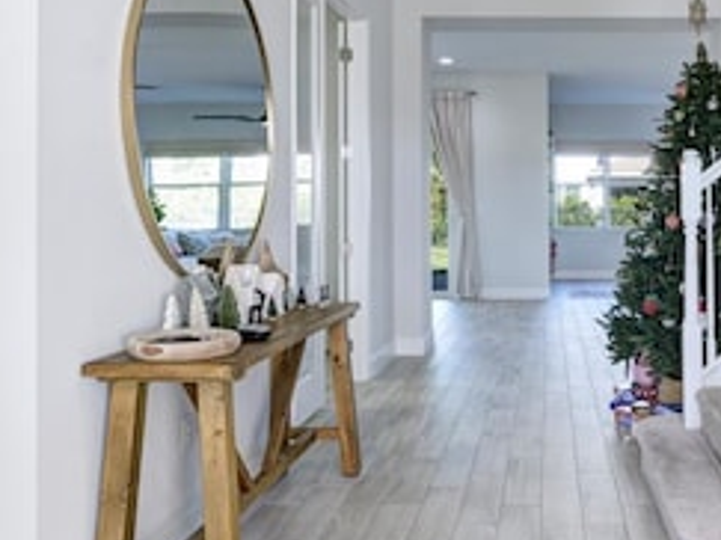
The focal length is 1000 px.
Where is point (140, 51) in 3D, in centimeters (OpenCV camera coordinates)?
(-60, -62, 301)

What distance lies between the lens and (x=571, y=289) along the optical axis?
46.5ft

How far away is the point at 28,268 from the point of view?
2483mm

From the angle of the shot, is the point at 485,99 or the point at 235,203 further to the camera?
the point at 485,99

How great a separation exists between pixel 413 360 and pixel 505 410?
6.00ft

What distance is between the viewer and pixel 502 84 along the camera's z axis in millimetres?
12742

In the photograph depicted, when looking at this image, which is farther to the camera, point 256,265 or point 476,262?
point 476,262

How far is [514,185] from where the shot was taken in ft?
41.6

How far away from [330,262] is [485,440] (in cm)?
150

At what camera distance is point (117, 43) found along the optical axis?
9.58 feet

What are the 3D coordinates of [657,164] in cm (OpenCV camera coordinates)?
(148, -53, 482)

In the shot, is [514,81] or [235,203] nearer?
[235,203]

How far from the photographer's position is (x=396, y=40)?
23.4ft

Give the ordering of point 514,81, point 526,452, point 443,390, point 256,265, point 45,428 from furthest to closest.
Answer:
point 514,81, point 443,390, point 526,452, point 256,265, point 45,428

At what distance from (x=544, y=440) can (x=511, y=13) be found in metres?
3.48

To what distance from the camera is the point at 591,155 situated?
15.4m

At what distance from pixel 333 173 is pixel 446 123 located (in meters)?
7.00

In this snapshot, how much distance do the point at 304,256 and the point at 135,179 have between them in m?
2.02

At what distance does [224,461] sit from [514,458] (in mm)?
2097

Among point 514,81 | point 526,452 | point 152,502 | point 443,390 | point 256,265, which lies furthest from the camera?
point 514,81

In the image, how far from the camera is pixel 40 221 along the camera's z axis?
2.50 m

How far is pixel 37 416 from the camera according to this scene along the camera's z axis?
248cm

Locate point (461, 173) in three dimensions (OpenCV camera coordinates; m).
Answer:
(1.31, -1.22, 12.65)
